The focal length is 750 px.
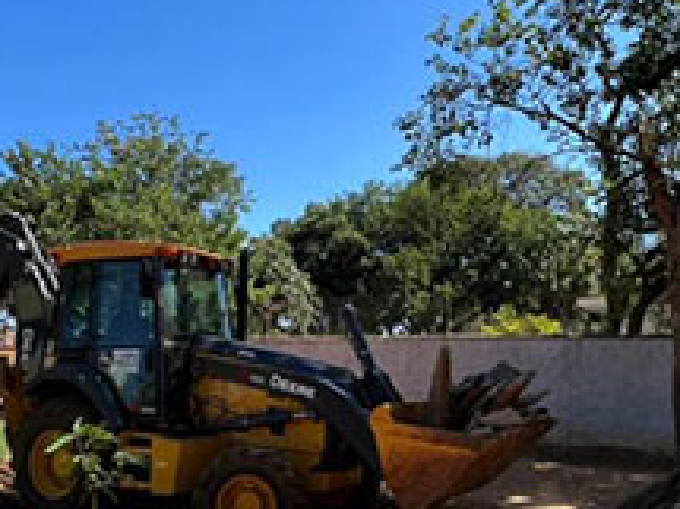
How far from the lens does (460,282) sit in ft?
109

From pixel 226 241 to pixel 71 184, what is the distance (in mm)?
5264

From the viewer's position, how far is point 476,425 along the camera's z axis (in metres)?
5.66

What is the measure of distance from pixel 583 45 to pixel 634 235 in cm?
397

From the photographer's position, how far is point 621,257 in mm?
15248

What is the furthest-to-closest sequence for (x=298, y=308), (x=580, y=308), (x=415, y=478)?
(x=580, y=308), (x=298, y=308), (x=415, y=478)

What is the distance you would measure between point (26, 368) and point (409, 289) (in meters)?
26.7

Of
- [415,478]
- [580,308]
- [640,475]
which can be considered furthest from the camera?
[580,308]

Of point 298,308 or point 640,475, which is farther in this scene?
point 298,308

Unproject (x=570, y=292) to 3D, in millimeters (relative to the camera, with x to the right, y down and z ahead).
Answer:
(9095, 1790, 30950)

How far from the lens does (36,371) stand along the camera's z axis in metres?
6.97

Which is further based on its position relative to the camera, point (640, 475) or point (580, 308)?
point (580, 308)

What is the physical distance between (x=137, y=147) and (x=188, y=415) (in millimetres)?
21085

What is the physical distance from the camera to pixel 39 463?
22.0ft

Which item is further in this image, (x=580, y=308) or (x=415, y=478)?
(x=580, y=308)

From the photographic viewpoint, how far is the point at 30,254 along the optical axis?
265 inches

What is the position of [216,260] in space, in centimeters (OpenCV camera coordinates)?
(-122, 11, 723)

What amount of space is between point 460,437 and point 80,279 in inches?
150

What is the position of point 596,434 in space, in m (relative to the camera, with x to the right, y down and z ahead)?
(4.60, 3.37, 13.67)

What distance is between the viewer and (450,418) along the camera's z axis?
5726 millimetres

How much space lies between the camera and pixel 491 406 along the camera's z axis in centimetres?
584

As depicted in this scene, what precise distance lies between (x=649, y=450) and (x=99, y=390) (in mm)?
10281

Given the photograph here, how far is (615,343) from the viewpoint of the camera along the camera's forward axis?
13.8m
